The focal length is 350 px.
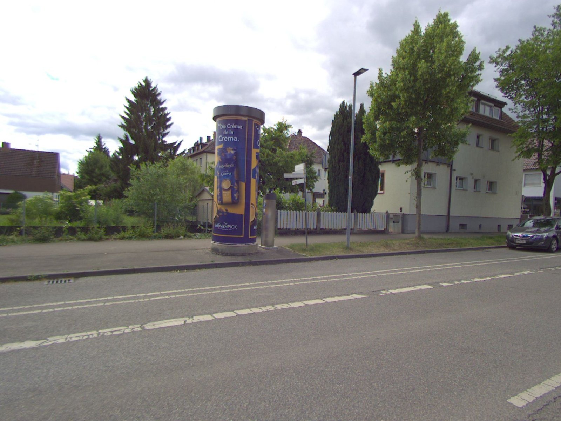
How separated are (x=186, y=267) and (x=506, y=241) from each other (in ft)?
48.4

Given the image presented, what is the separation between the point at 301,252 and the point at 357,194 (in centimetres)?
799

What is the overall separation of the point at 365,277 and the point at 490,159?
21.4m

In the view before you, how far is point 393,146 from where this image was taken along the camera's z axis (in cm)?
1407

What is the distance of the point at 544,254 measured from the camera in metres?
12.6

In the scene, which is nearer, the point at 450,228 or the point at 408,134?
the point at 408,134

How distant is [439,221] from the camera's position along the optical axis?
21.3 metres

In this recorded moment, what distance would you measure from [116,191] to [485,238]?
54.6 meters

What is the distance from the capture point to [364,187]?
1793cm

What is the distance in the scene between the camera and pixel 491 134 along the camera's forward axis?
78.5 feet

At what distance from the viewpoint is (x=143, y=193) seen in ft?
83.7

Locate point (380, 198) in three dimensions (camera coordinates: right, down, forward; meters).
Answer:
(6.21, -0.74, 21.29)

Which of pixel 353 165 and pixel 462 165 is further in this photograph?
pixel 462 165

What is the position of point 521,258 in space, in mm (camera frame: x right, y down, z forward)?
(7927, 1513, 11261)

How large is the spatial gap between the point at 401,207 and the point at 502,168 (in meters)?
10.6

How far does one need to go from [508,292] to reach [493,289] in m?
0.31

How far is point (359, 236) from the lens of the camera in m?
14.9

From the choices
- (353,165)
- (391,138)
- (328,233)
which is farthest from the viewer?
(353,165)

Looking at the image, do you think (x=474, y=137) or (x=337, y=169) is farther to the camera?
(x=474, y=137)

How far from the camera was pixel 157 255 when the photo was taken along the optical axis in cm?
894

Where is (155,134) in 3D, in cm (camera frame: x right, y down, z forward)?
(-1827, -1070, 5085)

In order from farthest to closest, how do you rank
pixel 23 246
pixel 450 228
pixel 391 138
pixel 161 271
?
pixel 450 228 → pixel 391 138 → pixel 23 246 → pixel 161 271

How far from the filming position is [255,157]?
10676mm
